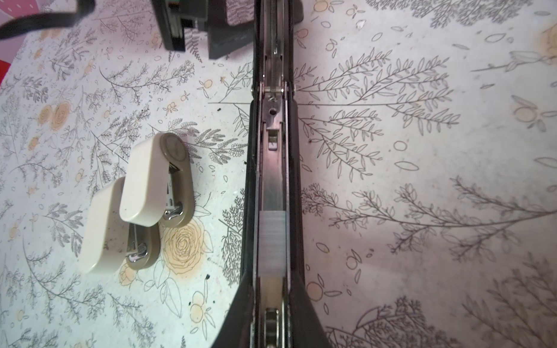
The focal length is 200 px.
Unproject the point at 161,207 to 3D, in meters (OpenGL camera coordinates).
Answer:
(-0.075, -0.020, -0.127)

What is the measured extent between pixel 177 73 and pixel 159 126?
53mm

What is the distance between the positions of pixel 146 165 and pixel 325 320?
0.14 m

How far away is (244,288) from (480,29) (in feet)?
0.58

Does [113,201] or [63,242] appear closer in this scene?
[113,201]

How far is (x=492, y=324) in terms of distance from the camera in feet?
0.30

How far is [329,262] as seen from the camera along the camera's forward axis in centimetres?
11.6

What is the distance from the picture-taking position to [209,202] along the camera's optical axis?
0.15 meters

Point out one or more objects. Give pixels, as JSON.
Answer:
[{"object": "black stapler", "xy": [272, 135]}]

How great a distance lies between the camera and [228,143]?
156 millimetres

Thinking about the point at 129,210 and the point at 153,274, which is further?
the point at 153,274

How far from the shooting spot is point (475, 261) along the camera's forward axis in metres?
0.10

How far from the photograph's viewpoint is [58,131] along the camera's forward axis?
242 millimetres

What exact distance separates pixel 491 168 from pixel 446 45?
0.07 metres

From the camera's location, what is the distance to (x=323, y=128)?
5.25 inches

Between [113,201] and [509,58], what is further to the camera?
[113,201]

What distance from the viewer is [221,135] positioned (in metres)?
0.16

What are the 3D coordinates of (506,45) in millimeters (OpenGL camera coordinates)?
(123, 65, -111)
